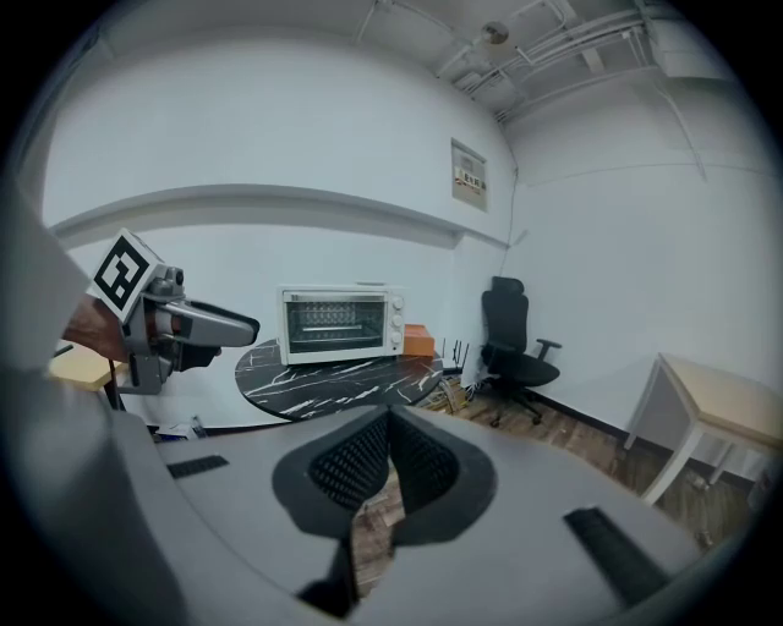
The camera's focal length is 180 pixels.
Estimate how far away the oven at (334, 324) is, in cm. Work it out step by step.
Physical size: about 40.0 cm
Edge pixels: (279, 325), (403, 323)
Size in pixels = sqrt((403 - 279)^2 + (325 - 323)^2) = 124 px
Distance from the camera = focal length * physical size / size in pixels = 180 * 40.0 / 124 = 58.1 cm
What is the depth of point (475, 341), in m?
1.593
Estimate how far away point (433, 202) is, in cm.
109.9
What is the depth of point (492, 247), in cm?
151.5
